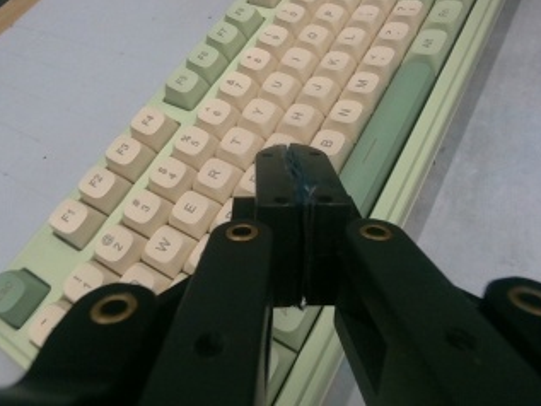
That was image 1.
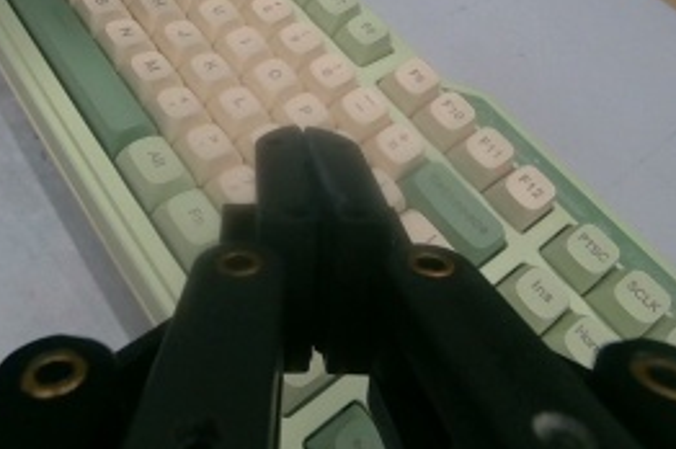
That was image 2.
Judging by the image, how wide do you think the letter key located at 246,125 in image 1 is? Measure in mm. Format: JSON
{"value_mm": 17}
